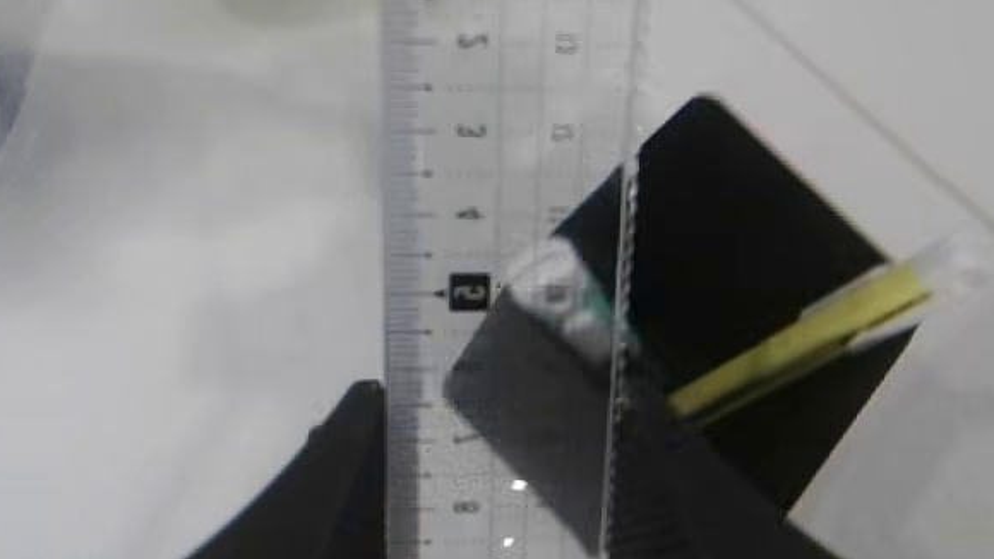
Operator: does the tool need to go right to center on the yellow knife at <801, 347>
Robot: Yes.
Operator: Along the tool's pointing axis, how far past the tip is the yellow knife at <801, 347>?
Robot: Approximately 2.9 in.
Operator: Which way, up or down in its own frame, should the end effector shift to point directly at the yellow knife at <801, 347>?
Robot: Down.
